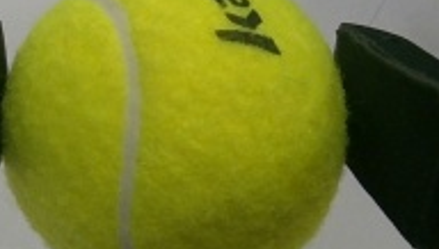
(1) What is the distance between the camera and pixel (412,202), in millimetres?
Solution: Roughly 87 mm
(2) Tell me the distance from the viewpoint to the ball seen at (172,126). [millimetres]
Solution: Roughly 64 mm
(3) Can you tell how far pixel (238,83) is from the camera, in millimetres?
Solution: Roughly 67 mm
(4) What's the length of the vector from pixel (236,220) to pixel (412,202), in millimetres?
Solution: Roughly 33 mm
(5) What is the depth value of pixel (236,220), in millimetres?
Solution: Roughly 70 mm
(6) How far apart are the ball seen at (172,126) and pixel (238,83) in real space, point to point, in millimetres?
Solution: Roughly 11 mm
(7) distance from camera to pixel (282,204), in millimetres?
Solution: Roughly 73 mm
